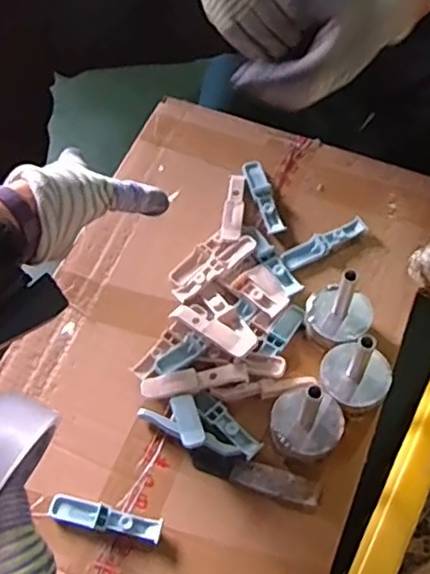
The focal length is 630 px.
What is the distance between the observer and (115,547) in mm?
522

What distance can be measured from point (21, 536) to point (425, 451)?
1.060ft

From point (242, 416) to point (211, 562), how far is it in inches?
5.10

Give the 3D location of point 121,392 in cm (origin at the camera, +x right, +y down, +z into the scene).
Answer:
(-8.8, 10.0, 58.4)

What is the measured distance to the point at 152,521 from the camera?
1.712 feet

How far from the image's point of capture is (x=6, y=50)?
0.798 metres

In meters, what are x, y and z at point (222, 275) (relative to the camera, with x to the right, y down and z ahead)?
(0.007, -0.011, 0.631)

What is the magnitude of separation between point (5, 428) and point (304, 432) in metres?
0.273

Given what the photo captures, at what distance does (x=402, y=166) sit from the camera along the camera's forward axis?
2.333ft

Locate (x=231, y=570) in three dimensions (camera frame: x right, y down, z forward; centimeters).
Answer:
(1.4, 23.6, 51.1)

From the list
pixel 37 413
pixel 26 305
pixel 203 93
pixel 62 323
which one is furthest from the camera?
pixel 203 93

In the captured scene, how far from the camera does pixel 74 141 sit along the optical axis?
3.651 ft

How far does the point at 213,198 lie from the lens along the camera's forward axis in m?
0.680

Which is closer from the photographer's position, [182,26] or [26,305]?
[26,305]

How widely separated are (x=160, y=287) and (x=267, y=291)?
10.9 cm

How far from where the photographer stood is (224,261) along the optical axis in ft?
2.084

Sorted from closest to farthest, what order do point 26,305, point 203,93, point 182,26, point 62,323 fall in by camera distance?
point 26,305 → point 62,323 → point 182,26 → point 203,93

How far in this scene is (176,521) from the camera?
1.738 feet

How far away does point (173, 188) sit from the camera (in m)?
0.690

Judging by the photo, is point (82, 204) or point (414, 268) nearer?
point (82, 204)

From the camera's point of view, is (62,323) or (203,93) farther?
(203,93)

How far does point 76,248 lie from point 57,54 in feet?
1.103

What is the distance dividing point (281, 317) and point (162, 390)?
140 millimetres
